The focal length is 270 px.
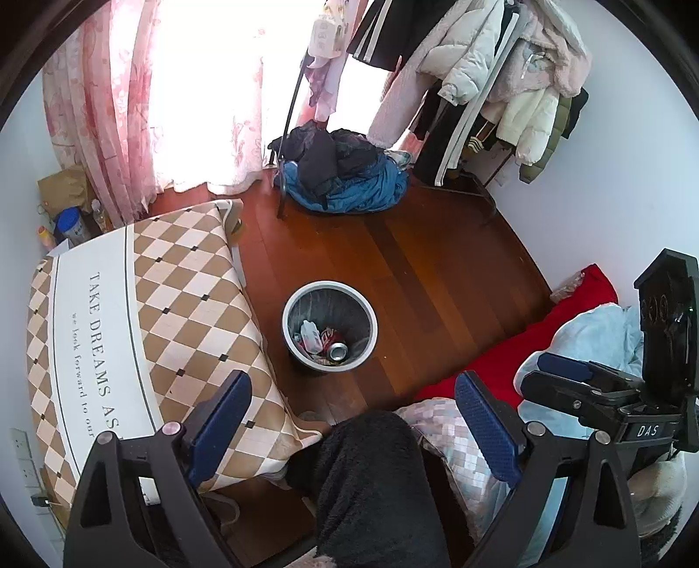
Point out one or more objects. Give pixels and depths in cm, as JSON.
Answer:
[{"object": "checked cloth", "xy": [175, 297], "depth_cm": 41.6}, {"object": "white round trash bin", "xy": [288, 326], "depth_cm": 66.1}, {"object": "silver can", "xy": [339, 351], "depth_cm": 76.9}, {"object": "red cover", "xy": [546, 332], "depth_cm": 71.2}, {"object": "white wrapper", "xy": [311, 334], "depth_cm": 82.4}, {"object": "dark fleece-clad leg", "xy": [371, 481], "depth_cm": 32.3}]

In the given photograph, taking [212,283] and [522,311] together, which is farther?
[522,311]

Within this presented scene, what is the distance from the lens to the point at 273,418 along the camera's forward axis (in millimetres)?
384

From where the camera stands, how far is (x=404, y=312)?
108.9 centimetres

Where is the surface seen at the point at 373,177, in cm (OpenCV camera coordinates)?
(9.6, -52.2, 109.9)

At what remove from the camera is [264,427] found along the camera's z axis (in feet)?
1.22

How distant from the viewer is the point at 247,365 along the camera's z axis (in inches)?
16.10

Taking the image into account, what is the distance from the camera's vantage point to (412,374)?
97.0 cm

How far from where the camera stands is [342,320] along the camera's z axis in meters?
0.82

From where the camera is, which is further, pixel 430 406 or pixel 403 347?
pixel 403 347

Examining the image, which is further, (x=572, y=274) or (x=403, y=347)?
(x=572, y=274)

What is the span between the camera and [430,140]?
1.01 m

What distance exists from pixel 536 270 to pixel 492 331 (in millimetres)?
762

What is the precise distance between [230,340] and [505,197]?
191.0 centimetres

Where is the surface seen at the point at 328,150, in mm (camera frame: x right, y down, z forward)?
(-95, -599, 987)

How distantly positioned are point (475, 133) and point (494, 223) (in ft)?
2.58

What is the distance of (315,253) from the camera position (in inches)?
43.12

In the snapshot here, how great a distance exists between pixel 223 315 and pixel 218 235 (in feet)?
0.61
